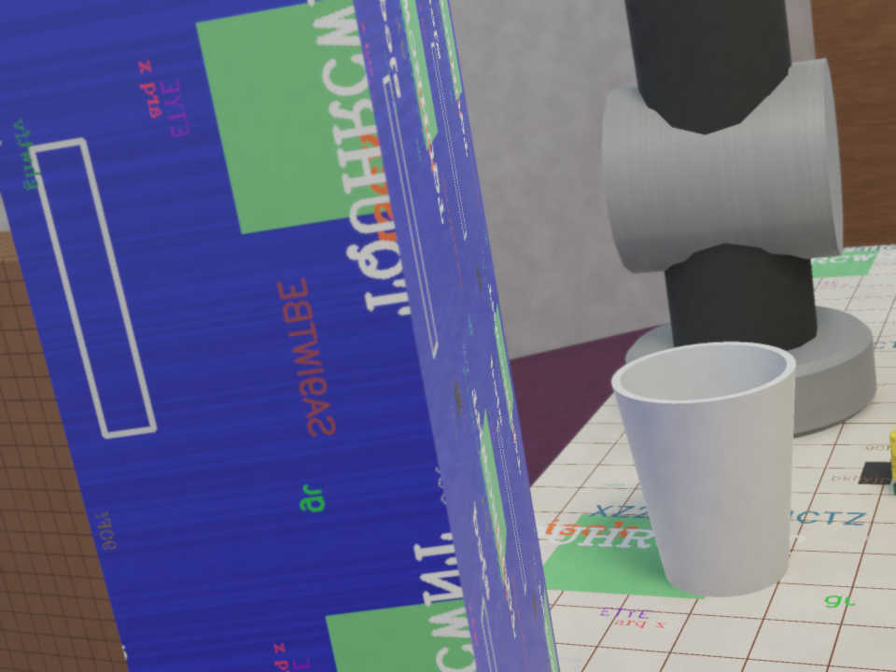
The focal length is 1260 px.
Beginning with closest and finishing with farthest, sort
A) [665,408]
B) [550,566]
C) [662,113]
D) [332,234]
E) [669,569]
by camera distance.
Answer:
[332,234], [665,408], [669,569], [550,566], [662,113]

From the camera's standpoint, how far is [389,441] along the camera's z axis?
19.2 cm

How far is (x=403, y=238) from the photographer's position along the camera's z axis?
0.626 feet

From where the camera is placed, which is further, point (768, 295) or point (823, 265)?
point (823, 265)

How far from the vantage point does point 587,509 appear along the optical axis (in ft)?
1.815

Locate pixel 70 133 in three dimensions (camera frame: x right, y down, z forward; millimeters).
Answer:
(-54, -29, 182)

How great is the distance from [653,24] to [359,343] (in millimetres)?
414

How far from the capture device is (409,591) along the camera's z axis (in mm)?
199

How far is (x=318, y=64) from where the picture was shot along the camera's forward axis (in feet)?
0.581

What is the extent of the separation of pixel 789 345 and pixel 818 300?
20.8 cm

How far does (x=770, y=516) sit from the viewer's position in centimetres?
45.1

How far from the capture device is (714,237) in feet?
1.919

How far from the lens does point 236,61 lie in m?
0.178

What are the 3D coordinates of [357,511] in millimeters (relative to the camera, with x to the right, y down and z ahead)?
(-14, 27, 196)

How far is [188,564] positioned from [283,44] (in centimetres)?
8.3

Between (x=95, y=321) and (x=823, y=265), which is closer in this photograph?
(x=95, y=321)

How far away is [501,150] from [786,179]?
8.321ft

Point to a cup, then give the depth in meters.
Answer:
(714,461), 0.437 meters
